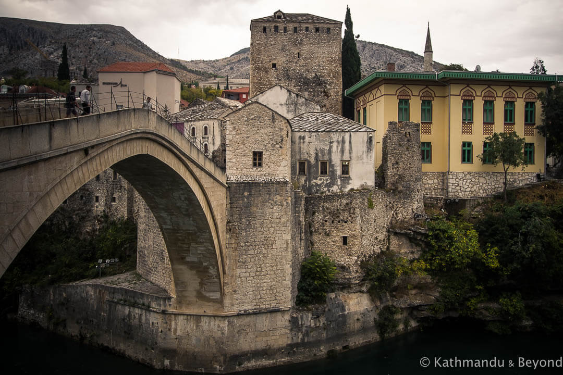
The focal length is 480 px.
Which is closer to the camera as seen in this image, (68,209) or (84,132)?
(84,132)

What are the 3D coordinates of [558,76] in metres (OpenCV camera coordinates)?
(15.01, -6.04, 25.86)

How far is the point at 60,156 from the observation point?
8945 mm

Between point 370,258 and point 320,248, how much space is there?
2.49 meters

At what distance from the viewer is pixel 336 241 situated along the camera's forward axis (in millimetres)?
21375

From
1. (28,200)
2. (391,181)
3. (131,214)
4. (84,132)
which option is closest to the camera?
(28,200)

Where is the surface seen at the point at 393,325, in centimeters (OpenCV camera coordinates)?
(503, 620, 2142)

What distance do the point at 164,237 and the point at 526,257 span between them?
15772 millimetres

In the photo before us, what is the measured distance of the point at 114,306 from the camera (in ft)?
68.3

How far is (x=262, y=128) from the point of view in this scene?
734 inches

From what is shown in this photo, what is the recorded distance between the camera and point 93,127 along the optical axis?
10.0m

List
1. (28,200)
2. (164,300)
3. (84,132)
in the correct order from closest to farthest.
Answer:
(28,200) < (84,132) < (164,300)

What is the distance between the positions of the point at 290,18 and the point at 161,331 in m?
22.2

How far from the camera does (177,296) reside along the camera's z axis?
18984 millimetres

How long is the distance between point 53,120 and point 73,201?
78.0ft

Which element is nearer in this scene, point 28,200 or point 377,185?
point 28,200

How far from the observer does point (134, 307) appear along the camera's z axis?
19891mm

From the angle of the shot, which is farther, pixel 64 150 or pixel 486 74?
pixel 486 74

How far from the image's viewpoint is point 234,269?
719 inches

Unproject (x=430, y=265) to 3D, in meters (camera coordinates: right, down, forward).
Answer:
(7.11, 3.75, 22.75)

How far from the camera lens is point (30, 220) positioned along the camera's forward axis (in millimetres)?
8086

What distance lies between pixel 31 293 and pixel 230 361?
42.2 feet

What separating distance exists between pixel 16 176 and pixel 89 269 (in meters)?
19.0
